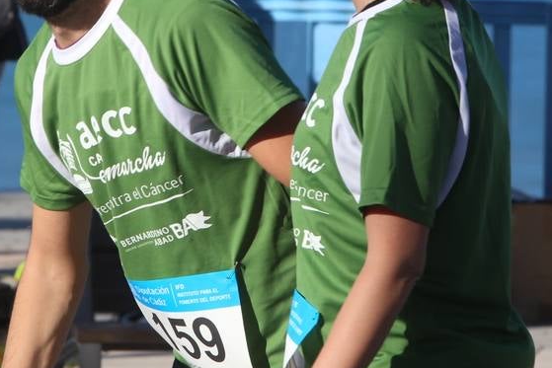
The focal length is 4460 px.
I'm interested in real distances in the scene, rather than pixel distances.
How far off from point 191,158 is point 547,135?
1696 cm

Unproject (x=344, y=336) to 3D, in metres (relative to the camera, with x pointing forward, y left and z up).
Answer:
(5.74, -0.09, -0.20)

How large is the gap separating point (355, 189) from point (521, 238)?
13116 millimetres

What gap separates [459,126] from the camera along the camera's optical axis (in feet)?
19.3

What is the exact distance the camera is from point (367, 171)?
227 inches

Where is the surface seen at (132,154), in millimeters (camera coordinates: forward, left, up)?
(7031, 226, 47)

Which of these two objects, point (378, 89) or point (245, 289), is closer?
point (378, 89)

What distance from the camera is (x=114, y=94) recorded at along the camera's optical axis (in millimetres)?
7013

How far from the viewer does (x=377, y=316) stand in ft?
18.7

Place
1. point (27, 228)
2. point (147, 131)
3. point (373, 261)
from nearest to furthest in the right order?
point (373, 261) < point (147, 131) < point (27, 228)

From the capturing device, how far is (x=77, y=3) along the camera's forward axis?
7112 mm

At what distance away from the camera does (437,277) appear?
595 cm

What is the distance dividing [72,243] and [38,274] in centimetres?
8

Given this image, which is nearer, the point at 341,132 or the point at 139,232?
the point at 341,132

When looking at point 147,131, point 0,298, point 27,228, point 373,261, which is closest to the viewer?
point 373,261

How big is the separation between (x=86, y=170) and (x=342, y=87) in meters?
1.31

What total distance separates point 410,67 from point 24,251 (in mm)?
17395

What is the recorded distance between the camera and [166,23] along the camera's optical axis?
7015 millimetres

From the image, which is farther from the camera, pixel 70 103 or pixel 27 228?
pixel 27 228

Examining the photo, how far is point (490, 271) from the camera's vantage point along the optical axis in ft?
19.8

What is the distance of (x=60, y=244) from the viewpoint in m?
7.55

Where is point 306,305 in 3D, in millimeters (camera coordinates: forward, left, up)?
(6185, -42, -168)

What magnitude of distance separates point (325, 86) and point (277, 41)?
71.1 ft
